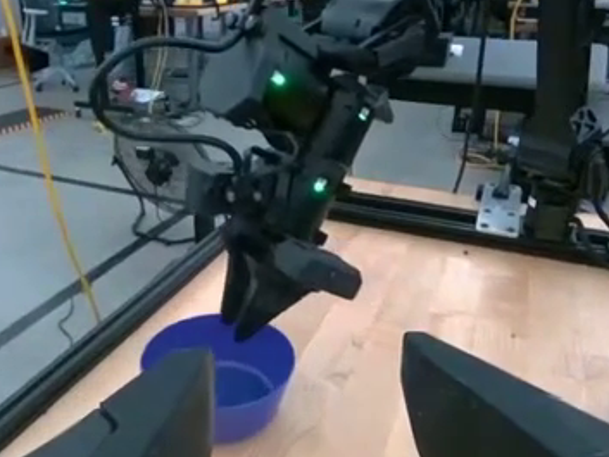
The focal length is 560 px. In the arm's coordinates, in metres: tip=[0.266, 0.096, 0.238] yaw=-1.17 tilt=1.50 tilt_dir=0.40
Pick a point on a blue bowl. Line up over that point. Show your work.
Blue bowl: at (252, 363)
Where the gripper would land: below the picture
Gap right in the picture ≈ -0.008 m
Gap up in the picture ≈ 0.301 m
Picture right, in the arm's axes = (cos(yaw), sin(yaw)) = (cos(-1.17), sin(-1.17)) = (0.390, -0.921)
Picture up, in the arm's axes = (-sin(yaw), cos(yaw)) = (0.921, 0.390)
Move = gap right × picture right + gap up × picture up = -0.008 × (0.390, -0.921) + 0.301 × (0.921, 0.390) = (0.274, 0.125) m
Goal = tip + move = (0.266, 0.096) + (0.274, 0.125) = (0.540, 0.221) m
Distance to move = √(0.274² + 0.125²) = 0.301 m
Lined up to begin with (within 0.02 m)? 0.301 ≥ 0.02, so no
